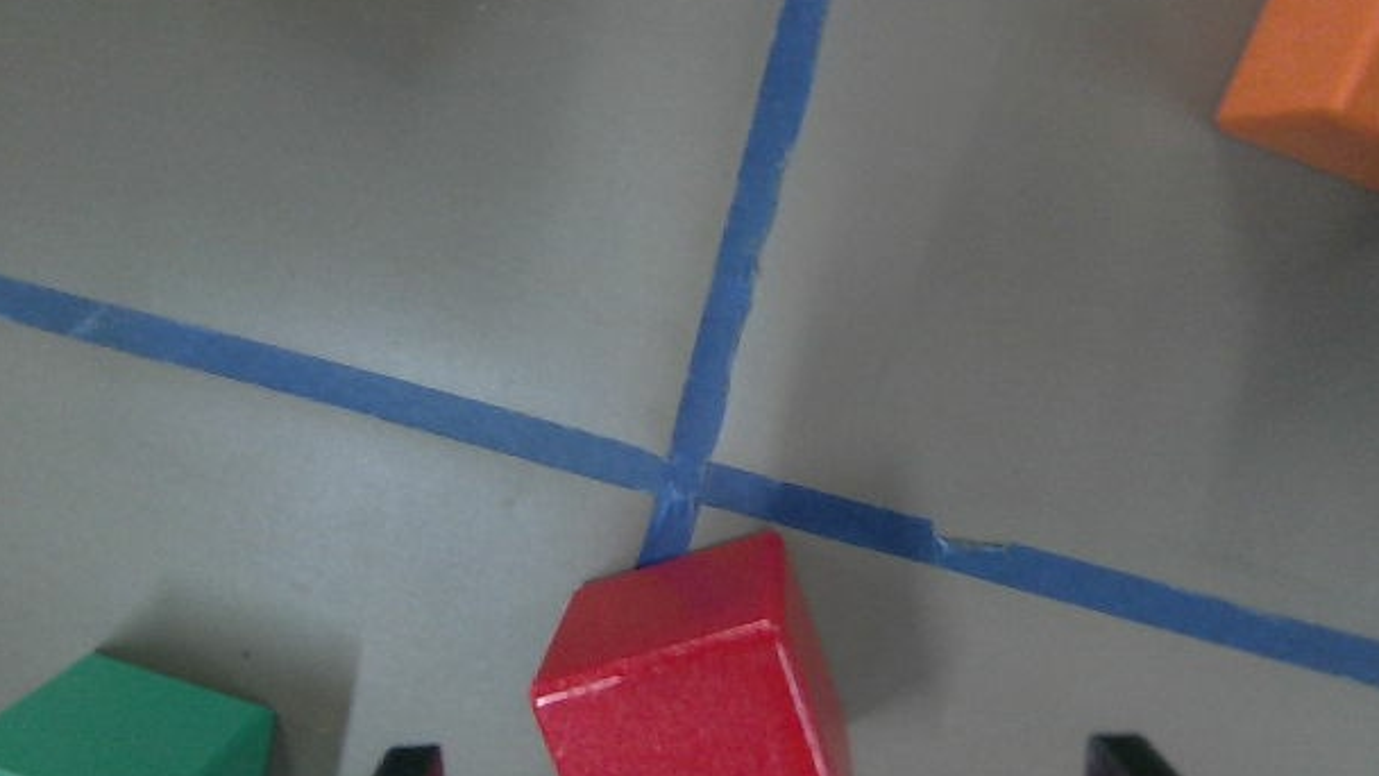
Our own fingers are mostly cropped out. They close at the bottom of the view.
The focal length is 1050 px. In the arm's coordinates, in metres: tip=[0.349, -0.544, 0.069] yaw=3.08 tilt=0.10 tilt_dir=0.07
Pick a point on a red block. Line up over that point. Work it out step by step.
Red block: pixel (683, 695)
Spot straight below the gripper: (763, 693)
Error right in the picture ≈ -0.014 m
Error up in the picture ≈ -0.001 m
Picture right, in the arm's axes = (cos(yaw), sin(yaw)) = (cos(3.08), sin(3.08)) = (-0.998, 0.062)
Picture up, in the arm's axes = (-sin(yaw), cos(yaw)) = (-0.062, -0.998)
Move = error right × picture right + error up × picture up = -0.014 × (-0.998, 0.062) + (-0.001) × (-0.062, -0.998) = (0.014, 0.000) m
Target = tip + move = (0.349, -0.544) + (0.014, 0.000) = (0.363, -0.544) m
Distance to move = √(0.014² + 0.000²) = 0.014 m
Lined up to begin with (within 0.02 m)? 0.014 < 0.02, so yes
